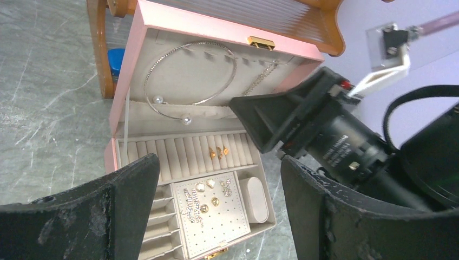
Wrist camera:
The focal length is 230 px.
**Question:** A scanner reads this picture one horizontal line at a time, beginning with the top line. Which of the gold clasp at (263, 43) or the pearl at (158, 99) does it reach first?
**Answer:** The gold clasp.

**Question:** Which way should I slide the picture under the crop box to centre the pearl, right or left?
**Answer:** Right.

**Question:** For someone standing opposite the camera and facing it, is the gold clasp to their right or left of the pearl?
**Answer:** Left.

